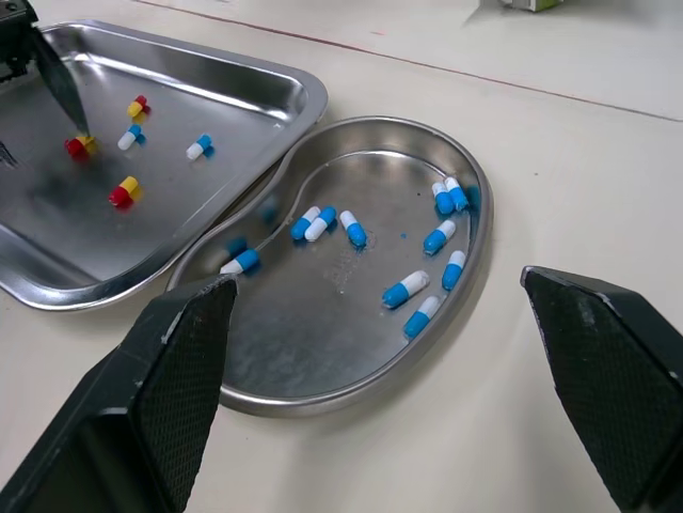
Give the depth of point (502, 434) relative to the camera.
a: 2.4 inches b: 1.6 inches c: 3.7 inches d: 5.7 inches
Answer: d
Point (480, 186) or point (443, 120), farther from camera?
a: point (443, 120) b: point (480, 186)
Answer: a
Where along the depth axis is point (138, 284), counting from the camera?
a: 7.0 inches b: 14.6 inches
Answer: a
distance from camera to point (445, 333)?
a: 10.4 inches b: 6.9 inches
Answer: b
